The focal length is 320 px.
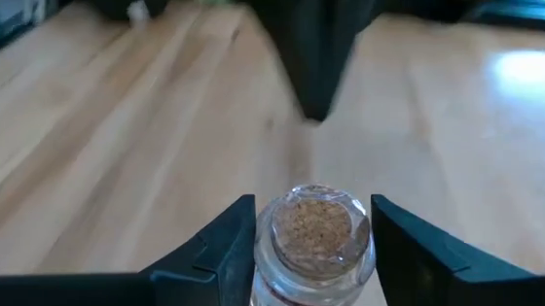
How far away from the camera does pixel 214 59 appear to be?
0.937 ft

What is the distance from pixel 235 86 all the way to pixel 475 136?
0.188m

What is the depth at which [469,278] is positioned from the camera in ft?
0.181

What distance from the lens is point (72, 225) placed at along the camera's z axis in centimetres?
16.7

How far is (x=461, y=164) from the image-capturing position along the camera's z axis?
209 millimetres

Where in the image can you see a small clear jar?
(320, 233)

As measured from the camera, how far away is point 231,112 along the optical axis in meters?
0.236

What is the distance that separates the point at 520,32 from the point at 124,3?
438mm

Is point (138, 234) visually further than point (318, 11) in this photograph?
Yes

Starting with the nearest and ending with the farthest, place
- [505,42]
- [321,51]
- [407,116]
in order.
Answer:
[321,51], [407,116], [505,42]

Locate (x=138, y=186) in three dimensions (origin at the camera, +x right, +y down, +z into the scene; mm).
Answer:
(-78, 19, 187)

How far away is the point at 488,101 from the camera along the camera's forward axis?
0.261 m

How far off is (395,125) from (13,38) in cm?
34.4

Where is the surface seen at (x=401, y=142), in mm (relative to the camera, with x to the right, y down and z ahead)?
(92, -8, 222)

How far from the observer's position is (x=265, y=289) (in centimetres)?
9.9

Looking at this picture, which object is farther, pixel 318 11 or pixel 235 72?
pixel 235 72

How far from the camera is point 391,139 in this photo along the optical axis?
223mm

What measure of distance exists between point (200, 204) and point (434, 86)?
222 mm
